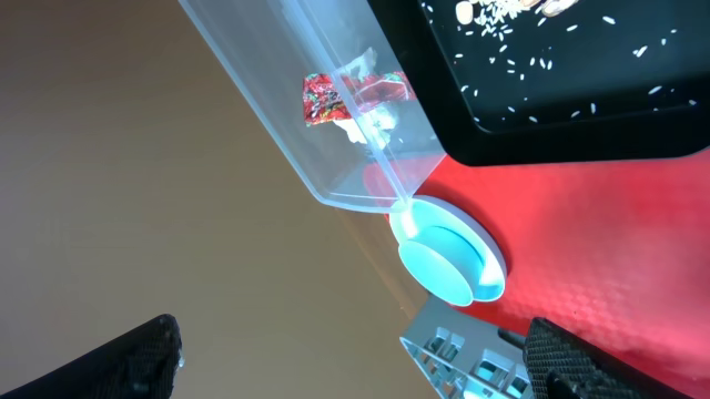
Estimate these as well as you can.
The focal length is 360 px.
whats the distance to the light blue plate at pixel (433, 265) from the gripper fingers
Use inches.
Around 15.0 inches to the light blue plate at pixel (433, 265).
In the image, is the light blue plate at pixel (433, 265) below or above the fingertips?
In the image, the light blue plate at pixel (433, 265) is above the fingertips.
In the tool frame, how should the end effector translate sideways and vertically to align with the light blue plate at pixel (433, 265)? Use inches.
To line the gripper up with the light blue plate at pixel (433, 265) in its own frame, it should move 4.0 inches right and 7.7 inches down.
